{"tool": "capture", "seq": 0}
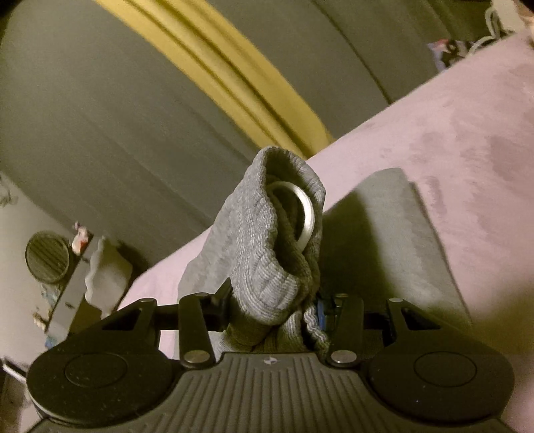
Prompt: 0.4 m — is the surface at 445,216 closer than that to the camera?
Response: Yes.

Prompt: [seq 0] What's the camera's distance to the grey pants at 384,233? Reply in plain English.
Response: The grey pants at 384,233 sits about 0.208 m away.

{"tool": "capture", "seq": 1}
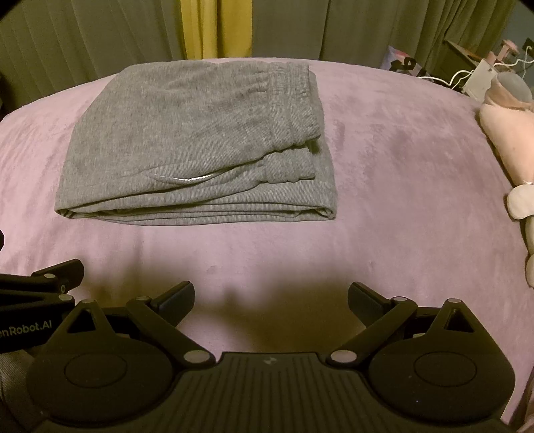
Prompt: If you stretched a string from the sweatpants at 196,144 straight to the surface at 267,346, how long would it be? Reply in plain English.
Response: Approximately 0.225 m.

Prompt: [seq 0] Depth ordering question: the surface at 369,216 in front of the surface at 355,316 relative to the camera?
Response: No.

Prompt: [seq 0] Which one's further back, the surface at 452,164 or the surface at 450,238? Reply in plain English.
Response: The surface at 452,164 is farther.

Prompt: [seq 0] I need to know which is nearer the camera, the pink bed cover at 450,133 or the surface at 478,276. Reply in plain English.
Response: I'd say the surface at 478,276.

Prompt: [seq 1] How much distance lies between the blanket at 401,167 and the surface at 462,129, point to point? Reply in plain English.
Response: My estimate is 0.240 m.

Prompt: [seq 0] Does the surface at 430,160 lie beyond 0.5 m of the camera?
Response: No.

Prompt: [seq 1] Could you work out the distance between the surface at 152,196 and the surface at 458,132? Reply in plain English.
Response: 0.535 m

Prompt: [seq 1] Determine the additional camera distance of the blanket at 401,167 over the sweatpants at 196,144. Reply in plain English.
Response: 0.057 m farther.

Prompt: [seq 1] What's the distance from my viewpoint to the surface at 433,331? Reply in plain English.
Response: Roughly 0.062 m from the viewpoint.

